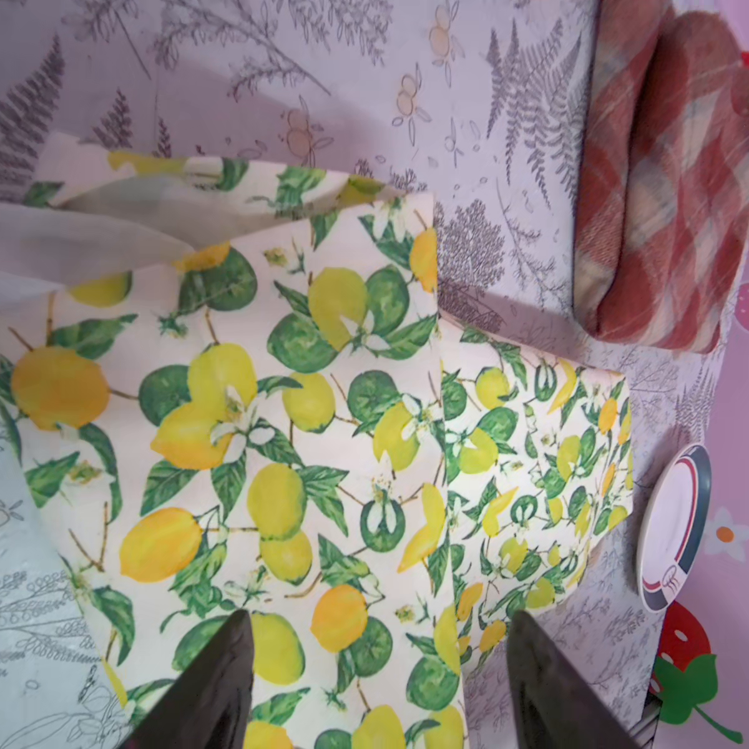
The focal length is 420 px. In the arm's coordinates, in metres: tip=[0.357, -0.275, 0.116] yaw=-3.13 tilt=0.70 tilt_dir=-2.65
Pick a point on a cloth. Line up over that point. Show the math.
Cloth: pixel (701, 146)
Spot straight below the gripper: (266, 525)
Offset right in the image: about 0.342 m
Offset up in the image: about 0.184 m
Image right, in the arm's axes = (cos(yaw), sin(yaw)) = (cos(-3.13), sin(-3.13)) = (-1.000, -0.012)
Image up, in the arm's axes = (-sin(yaw), cos(yaw)) = (0.012, -1.000)
Move = offset right * image right + offset up * image up = 0.342 * (-1.000, -0.012) + 0.184 * (0.012, -1.000) = (-0.340, -0.188) m
Goal = tip + move = (0.357, -0.275) + (-0.340, -0.188) = (0.017, -0.463) m
Length of the move = sqrt((-0.340)^2 + (-0.188)^2) = 0.389 m
Lined up to begin with (within 0.02 m)? 0.389 >= 0.02, so no
